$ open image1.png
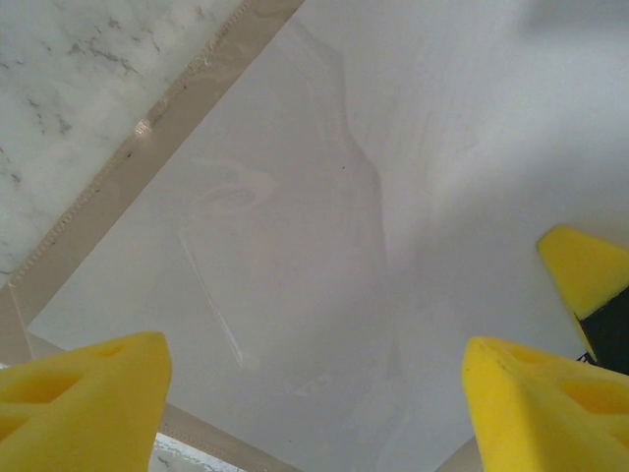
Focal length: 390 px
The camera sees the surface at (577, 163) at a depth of 22.9 centimetres.
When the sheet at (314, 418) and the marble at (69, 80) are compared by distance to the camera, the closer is the marble.
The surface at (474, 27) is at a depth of 18.8 centimetres.
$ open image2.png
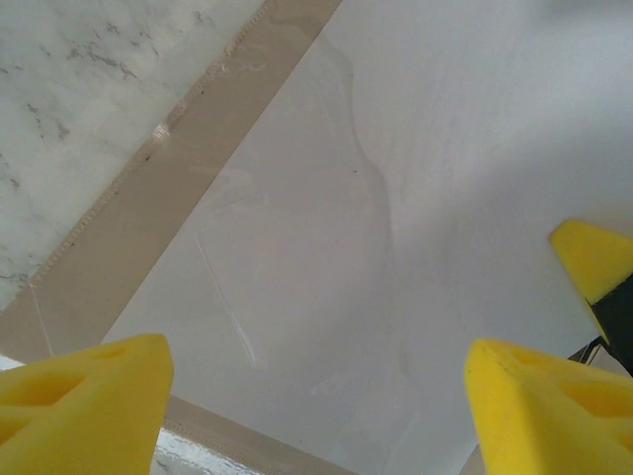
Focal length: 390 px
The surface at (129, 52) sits 13.7 centimetres from the camera.
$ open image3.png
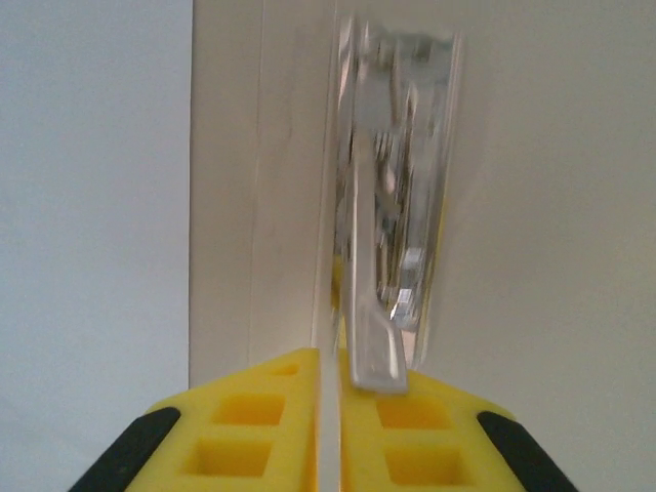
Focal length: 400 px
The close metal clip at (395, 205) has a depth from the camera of 11.8 centimetres.
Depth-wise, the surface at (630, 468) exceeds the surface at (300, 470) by 9.2 centimetres.
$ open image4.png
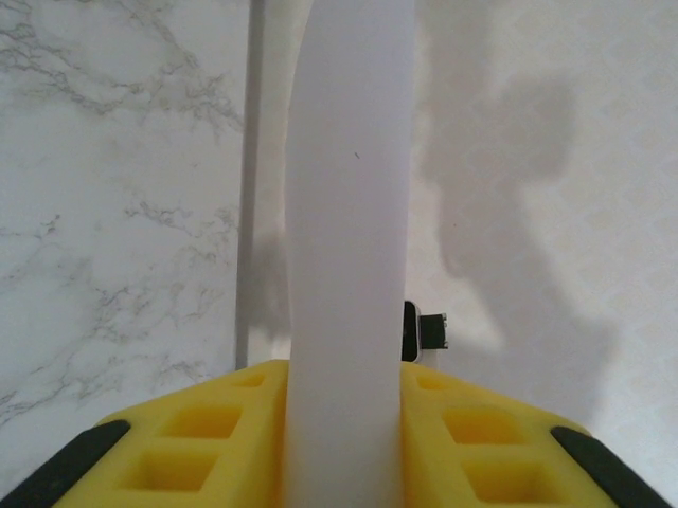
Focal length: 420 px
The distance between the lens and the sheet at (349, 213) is 7.8 centimetres.
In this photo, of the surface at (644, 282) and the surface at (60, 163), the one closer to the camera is the surface at (60, 163).
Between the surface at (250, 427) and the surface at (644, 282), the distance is 57.5 centimetres.
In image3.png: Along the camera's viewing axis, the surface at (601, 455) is 14.3 centimetres out.
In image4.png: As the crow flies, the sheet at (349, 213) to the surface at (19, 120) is 28.6 centimetres.
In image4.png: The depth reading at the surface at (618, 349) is 51.0 centimetres.
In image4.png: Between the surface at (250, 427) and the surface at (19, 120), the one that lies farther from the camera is the surface at (19, 120).
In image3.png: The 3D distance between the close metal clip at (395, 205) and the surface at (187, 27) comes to 7.6 centimetres.
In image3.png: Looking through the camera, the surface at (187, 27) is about 10.9 centimetres away.
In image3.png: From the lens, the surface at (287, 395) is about 6.9 centimetres away.
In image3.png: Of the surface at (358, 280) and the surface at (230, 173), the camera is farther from the surface at (230, 173).
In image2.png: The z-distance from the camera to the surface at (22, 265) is 13.3 centimetres.
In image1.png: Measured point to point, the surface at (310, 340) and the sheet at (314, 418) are 4.0 centimetres apart.
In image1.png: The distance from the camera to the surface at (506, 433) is 7.4 centimetres.
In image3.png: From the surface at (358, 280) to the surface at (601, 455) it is 13.6 centimetres.
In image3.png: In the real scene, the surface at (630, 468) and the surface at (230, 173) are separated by 17.4 centimetres, point to point.
